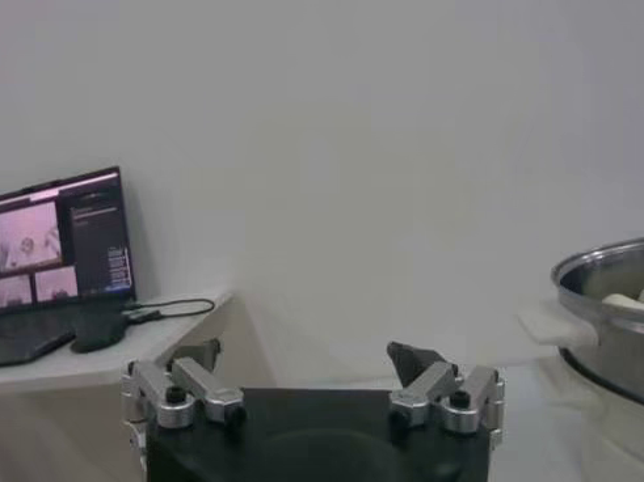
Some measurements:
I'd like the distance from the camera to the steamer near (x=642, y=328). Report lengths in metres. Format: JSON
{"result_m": 0.315}

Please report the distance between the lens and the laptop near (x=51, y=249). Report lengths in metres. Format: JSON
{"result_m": 0.799}

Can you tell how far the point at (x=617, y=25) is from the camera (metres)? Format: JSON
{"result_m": 0.658}

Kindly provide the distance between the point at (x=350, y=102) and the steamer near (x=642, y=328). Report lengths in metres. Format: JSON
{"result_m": 0.533}

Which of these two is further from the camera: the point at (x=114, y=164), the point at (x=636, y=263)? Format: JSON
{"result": "point at (x=114, y=164)"}

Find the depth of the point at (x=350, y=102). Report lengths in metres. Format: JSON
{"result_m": 0.727}

